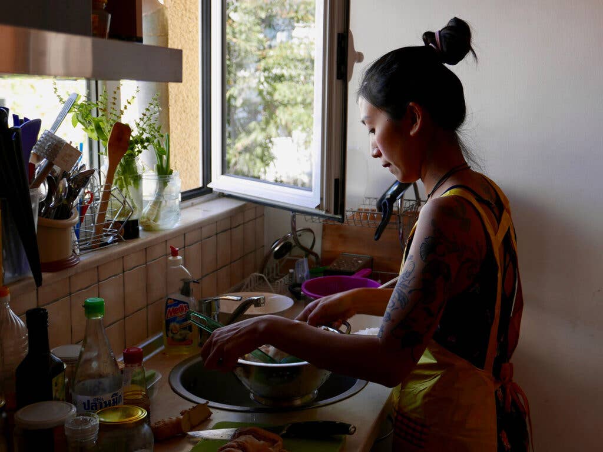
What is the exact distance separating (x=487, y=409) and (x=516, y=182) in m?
1.12

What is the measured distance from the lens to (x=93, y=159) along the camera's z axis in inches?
70.2

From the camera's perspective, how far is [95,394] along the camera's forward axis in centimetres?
109

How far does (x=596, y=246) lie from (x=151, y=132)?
1460 millimetres

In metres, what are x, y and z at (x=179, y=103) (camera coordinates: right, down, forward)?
(-0.42, -0.43, 2.26)

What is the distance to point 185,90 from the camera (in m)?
2.28

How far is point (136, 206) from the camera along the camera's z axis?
5.62 feet

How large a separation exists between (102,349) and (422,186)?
1.46 m

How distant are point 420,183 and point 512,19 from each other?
0.62m

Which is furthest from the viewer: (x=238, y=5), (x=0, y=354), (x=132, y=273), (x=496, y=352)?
(x=238, y=5)

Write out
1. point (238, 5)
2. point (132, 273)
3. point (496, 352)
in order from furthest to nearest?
point (238, 5) → point (132, 273) → point (496, 352)

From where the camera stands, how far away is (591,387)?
220cm

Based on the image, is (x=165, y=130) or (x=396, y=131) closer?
(x=396, y=131)

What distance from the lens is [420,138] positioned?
1.24 meters

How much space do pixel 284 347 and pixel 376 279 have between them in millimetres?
1143

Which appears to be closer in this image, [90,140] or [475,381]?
[475,381]

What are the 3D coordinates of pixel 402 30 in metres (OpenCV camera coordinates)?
(0.35, -0.67, 2.24)

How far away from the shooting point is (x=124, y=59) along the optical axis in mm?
751

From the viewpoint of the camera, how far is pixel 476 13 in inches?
84.8

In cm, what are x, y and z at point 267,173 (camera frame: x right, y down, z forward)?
(-11, -17, 214)

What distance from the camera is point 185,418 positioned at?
1214 mm

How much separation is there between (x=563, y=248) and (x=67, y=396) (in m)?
1.66
